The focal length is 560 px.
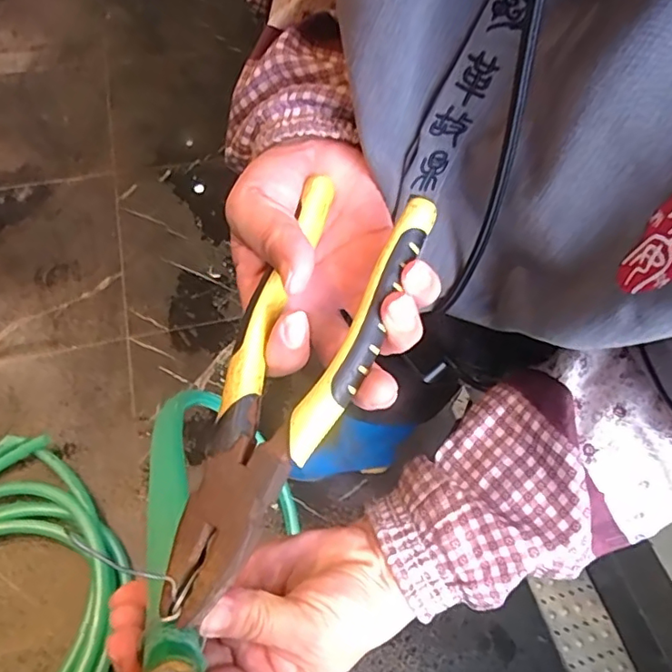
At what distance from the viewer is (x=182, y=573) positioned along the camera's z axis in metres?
0.218

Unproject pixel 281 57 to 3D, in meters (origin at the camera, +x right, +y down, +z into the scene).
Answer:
(-0.028, -0.142, 0.287)

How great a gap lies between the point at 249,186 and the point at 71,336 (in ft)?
4.003

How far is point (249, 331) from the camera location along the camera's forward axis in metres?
0.239

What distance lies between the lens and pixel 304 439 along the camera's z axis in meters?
0.222

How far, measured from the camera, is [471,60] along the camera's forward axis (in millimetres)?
226

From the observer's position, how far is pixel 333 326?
0.859ft

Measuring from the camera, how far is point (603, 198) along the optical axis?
0.213 m

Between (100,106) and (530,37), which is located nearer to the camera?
(530,37)

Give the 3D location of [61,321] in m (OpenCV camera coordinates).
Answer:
(-0.650, -0.033, 1.331)

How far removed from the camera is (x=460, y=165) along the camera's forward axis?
10.53 inches

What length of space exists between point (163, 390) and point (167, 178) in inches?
28.25

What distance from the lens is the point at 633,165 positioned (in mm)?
196

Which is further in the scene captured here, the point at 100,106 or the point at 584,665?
the point at 100,106

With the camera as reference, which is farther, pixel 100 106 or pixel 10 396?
pixel 100 106

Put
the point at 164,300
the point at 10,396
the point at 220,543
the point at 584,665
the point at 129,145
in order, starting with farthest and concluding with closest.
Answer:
the point at 129,145 > the point at 164,300 > the point at 10,396 > the point at 584,665 > the point at 220,543

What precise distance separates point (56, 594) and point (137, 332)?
0.572 m

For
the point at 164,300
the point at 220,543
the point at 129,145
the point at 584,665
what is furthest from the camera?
the point at 129,145

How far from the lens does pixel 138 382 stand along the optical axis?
1.250 m

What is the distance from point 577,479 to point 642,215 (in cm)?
12.0

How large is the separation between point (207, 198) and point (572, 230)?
1.492 metres

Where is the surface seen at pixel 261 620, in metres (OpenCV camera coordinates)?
(-0.031, 0.119, 0.236)
